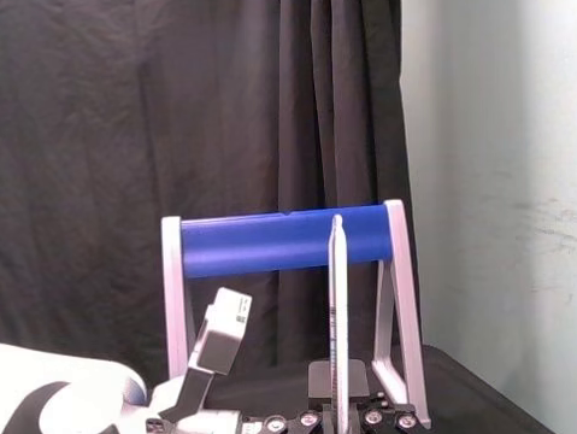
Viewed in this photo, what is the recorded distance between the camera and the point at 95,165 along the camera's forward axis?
130.3 cm

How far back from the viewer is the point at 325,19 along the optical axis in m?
0.967

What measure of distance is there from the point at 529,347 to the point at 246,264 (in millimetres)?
724

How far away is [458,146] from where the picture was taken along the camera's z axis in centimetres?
115.5

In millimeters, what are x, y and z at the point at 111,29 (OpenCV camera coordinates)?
(-463, -492, 1243)

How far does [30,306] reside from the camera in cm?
139.4

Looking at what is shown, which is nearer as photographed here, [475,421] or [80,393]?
[80,393]

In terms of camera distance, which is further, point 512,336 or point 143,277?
point 143,277

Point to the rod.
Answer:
(336, 329)

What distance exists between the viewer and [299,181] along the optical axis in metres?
1.103

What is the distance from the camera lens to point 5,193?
135.5 cm

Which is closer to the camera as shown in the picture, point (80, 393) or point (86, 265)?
point (80, 393)

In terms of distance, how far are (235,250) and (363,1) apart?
59.2cm

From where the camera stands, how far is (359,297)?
3.237ft

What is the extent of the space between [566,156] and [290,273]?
619mm

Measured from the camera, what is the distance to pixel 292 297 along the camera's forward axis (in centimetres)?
111.7

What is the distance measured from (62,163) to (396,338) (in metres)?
1.011

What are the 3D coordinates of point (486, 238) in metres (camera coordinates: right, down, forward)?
(0.461, 0.049, 1.087)
